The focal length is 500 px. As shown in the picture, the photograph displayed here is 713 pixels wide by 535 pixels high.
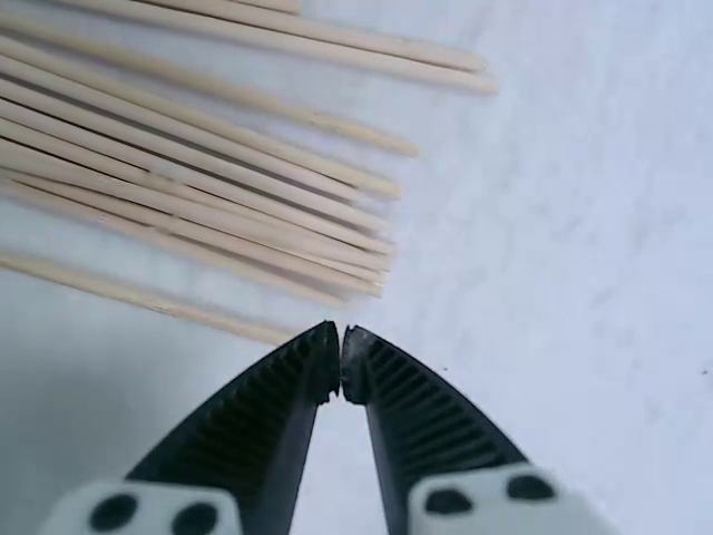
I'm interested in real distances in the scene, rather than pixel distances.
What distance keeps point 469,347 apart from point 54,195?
0.165 m

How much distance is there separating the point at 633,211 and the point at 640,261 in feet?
0.071

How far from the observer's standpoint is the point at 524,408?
0.712ft

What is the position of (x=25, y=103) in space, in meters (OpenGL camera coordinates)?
(-0.108, 0.052, -0.168)

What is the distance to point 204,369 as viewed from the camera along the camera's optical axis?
19.7 cm

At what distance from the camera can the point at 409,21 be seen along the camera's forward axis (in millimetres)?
182

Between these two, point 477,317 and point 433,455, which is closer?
point 433,455

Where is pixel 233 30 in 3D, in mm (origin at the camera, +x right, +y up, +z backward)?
(-40, 79, -174)

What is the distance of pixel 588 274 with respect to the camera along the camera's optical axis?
20.9 centimetres

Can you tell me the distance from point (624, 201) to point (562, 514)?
0.545 ft

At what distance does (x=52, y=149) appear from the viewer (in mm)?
172

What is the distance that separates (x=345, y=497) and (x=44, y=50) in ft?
0.665

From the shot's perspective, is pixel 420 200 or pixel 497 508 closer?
pixel 497 508

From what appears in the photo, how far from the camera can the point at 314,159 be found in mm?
187

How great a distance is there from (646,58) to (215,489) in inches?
8.36

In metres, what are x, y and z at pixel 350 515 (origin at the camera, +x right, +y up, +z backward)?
(0.000, -0.109, -0.218)

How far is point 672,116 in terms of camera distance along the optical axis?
0.202 metres

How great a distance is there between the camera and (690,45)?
0.198m

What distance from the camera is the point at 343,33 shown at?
180 millimetres

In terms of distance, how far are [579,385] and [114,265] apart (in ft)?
0.638

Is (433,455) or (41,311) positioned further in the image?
(41,311)
